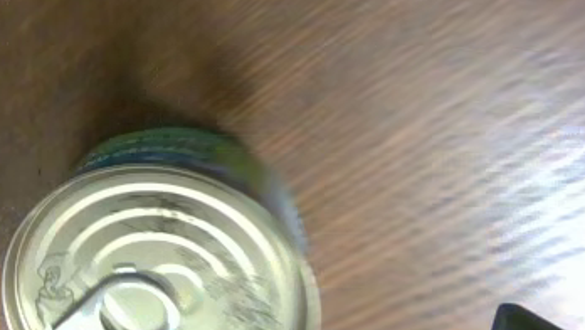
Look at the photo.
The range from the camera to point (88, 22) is 13.5 cm.
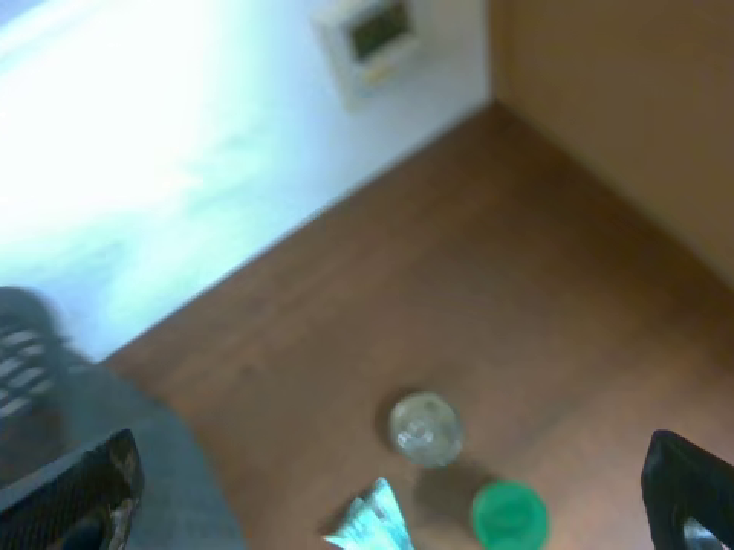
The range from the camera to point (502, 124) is 73.5 cm.
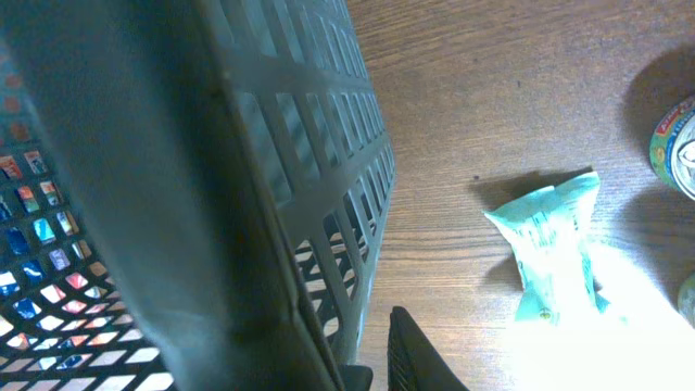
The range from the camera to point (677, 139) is 21.7 cm.
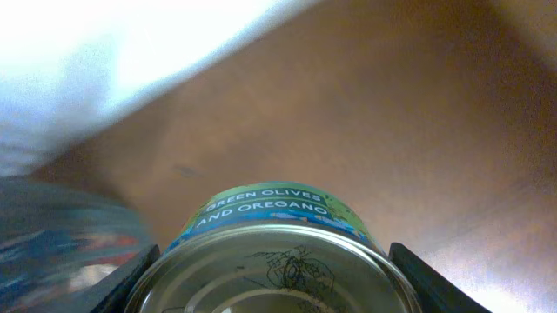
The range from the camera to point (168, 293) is 7.0 cm.
